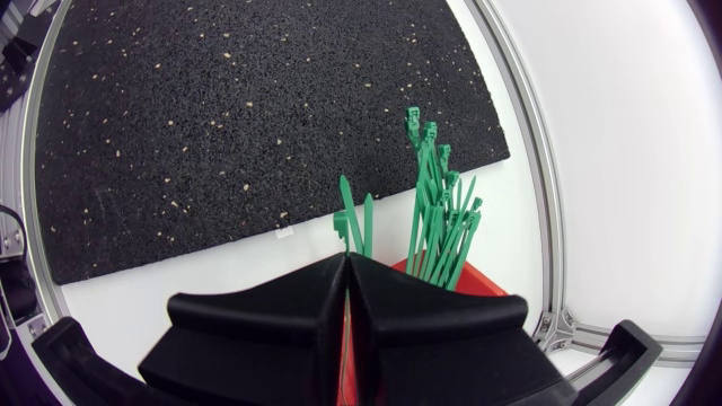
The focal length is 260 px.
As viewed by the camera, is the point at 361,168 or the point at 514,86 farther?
the point at 514,86

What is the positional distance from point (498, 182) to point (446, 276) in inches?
8.05

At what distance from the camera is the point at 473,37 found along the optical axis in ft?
1.103

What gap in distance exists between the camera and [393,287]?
0.062 m

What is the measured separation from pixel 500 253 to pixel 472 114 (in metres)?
0.194

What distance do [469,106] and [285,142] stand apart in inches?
9.16

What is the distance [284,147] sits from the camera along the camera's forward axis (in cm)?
21.0

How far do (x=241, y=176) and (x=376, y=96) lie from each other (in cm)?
14.9

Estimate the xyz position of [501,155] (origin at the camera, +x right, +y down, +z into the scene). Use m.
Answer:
(0.205, -0.048, 0.304)

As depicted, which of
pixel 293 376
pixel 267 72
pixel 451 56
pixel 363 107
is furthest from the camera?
pixel 451 56

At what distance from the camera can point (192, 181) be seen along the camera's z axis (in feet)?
0.591

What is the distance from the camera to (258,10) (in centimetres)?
20.8

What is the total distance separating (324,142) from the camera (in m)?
0.222

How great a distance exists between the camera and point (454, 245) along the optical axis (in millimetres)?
175

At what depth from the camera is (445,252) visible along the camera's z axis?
0.566 feet

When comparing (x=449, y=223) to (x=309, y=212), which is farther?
(x=309, y=212)

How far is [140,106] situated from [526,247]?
530 millimetres

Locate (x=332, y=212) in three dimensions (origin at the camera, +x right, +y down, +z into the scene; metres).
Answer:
(-0.016, 0.019, 0.220)

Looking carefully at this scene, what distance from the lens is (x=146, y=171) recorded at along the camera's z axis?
165mm

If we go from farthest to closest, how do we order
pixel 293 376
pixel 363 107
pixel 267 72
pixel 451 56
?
pixel 451 56 → pixel 363 107 → pixel 267 72 → pixel 293 376

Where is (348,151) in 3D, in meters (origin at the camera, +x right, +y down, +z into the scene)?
(-0.002, -0.035, 0.229)

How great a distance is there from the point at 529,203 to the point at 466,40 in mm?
278

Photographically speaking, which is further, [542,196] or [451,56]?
[542,196]
